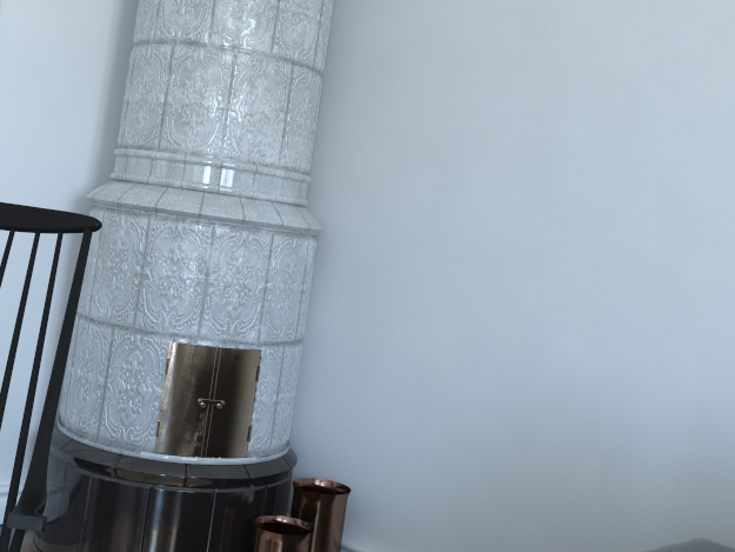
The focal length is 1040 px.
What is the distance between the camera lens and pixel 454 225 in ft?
9.84

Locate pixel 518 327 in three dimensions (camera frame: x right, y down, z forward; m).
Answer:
(0.41, 0.14, 2.84)

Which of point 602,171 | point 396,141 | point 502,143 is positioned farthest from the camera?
point 396,141

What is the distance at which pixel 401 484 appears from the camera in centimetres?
308

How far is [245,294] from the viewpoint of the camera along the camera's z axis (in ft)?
9.65

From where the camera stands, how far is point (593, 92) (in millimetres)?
2719

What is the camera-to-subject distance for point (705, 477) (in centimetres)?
248

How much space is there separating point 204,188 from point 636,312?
1222 millimetres

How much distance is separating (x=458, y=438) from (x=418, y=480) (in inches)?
7.5

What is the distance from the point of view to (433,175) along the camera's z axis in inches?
120

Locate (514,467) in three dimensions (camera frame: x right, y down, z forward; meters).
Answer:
(0.39, 0.51, 2.82)

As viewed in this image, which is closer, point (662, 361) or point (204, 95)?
point (662, 361)

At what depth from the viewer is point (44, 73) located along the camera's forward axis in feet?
10.2

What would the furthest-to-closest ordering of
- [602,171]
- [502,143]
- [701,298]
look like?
1. [502,143]
2. [602,171]
3. [701,298]

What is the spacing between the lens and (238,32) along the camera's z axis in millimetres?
2913

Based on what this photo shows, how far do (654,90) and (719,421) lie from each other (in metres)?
0.82

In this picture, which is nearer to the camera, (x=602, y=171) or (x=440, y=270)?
(x=602, y=171)

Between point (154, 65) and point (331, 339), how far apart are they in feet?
3.31

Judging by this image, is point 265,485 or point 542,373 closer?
point 542,373

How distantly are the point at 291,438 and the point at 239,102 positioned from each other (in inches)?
44.0

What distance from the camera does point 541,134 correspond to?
9.25 ft

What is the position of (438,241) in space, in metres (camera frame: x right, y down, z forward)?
(0.21, -0.10, 3.03)

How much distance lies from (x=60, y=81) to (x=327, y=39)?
84 cm
